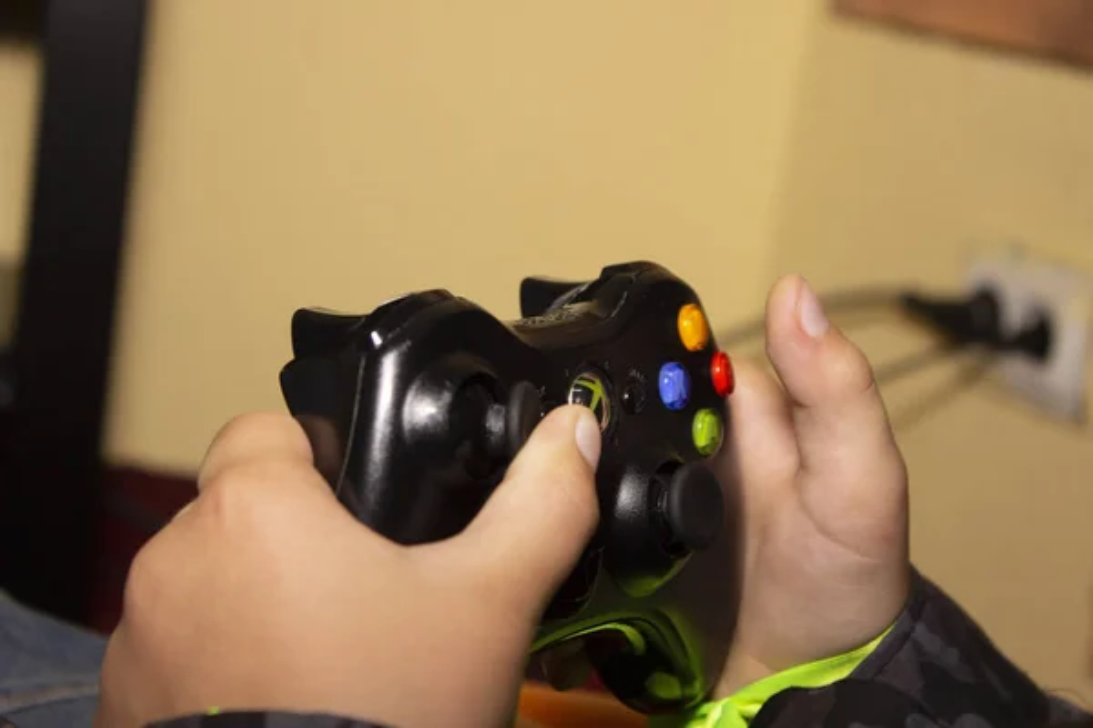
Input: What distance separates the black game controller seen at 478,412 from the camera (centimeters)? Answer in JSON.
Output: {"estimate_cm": 39.5}
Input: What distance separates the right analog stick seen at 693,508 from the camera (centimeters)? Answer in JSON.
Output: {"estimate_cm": 42.1}
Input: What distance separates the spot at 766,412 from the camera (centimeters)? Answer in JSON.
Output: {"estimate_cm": 51.2}
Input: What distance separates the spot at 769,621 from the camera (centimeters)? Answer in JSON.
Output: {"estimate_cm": 50.0}
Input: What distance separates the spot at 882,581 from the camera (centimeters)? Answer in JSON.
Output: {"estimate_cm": 48.8}
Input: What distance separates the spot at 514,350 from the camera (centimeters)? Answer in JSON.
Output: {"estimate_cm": 41.0}
